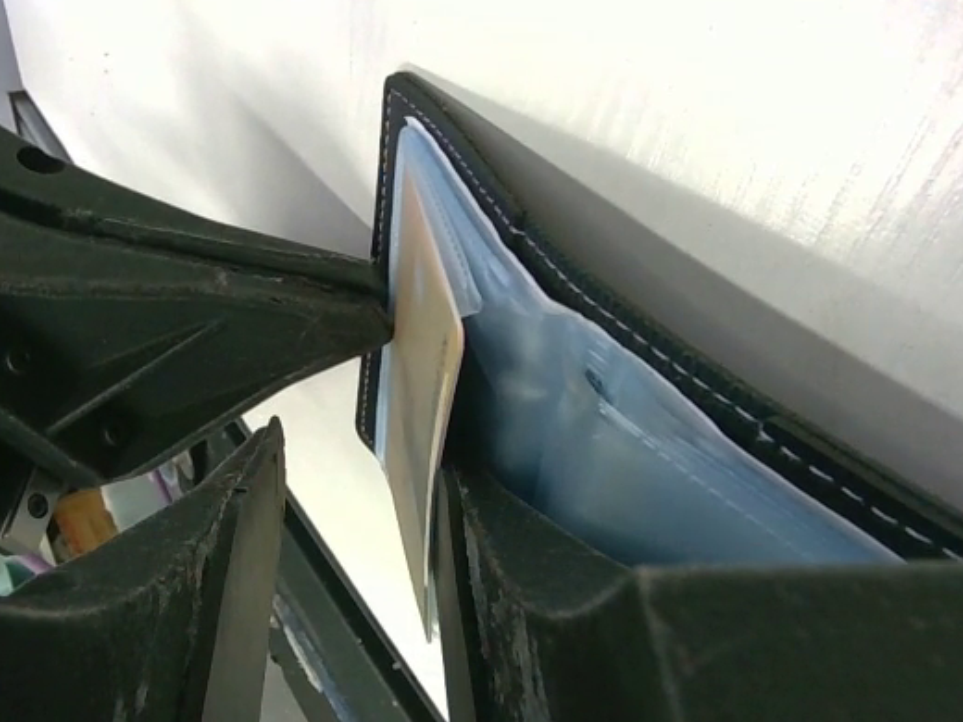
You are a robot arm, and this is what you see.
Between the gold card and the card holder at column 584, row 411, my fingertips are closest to the gold card.
